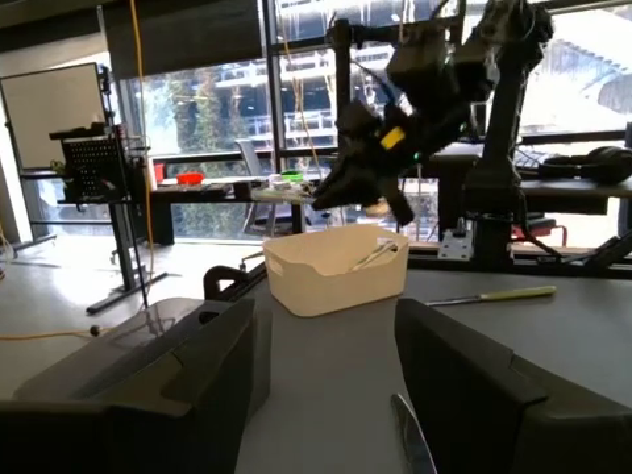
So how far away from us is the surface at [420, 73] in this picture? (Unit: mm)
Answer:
447
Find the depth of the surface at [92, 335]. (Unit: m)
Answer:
2.421
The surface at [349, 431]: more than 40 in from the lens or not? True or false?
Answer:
False
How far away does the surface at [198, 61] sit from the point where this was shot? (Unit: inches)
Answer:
134.8
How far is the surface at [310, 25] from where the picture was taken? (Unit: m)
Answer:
3.147
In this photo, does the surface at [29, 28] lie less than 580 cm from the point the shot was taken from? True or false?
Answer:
True
